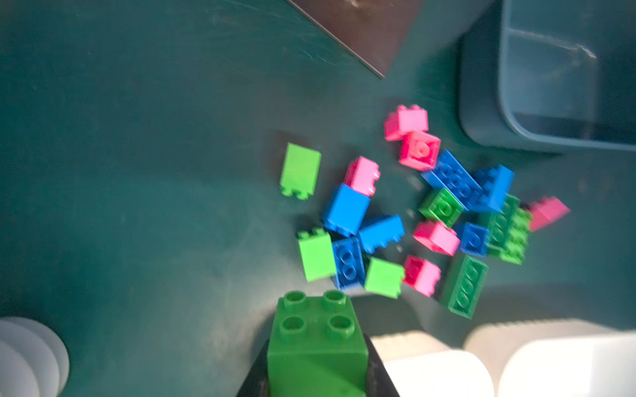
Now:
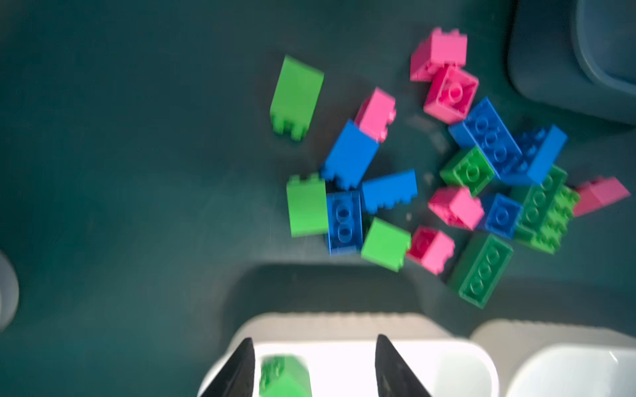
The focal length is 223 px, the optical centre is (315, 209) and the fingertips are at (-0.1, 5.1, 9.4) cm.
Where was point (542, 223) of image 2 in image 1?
[506, 240]
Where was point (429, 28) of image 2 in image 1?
[395, 105]
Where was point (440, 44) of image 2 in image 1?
[406, 118]
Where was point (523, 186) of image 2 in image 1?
[486, 213]
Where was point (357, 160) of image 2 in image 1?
[353, 212]
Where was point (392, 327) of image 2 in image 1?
[398, 346]
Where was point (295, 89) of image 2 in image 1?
[299, 167]
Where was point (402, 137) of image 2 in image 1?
[385, 184]
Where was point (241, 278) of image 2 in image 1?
[264, 320]
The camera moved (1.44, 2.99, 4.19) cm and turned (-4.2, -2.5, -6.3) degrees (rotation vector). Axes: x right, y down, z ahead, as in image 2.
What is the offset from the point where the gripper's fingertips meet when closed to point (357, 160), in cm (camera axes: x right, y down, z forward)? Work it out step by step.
Match in image 1: (353, 212)
Lens distortion: small
Corrected for the turn = (353, 212) rotated by (4.2, 2.5, 6.3) degrees = (363, 200)
Disparity in y = 200 - 160 = 40 px
Pixels from centre = 200 - 209 = -9 px
Depth = (focal length * move down - pixels from centre * move ahead) / disparity = (223 * 2.99 - (-9) * 4.19) / 40 = (666.77 - (-37.71)) / 40 = 704.48 / 40 = 17.6 cm
Right of the camera ~ 3.4 cm
Down from the camera ~ -3.7 cm
From the fingertips = (right, down, depth) - fingertips = (3.4, -3.7, 17.6) - (-0.1, 5.1, 9.4) = (3.5, -8.8, 8.2) cm
Between the fingers? no
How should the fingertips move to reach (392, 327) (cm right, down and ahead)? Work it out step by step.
Match in image 1: (398, 346)
Lens distortion: small
Corrected for the turn = (398, 346) rotated by (4.2, 2.5, 6.3) degrees = (391, 335)
Disparity in y = 335 - 327 = 8 px, too small to triangulate
Depth by eye ~ 20.1 cm
Right of the camera ~ 7.0 cm
Down from the camera ~ 9.9 cm
From the fingertips = (right, down, depth) - fingertips = (7.0, 9.9, 20.1) - (-0.1, 5.1, 9.4) = (7.1, 4.8, 10.7) cm
Between the fingers? no
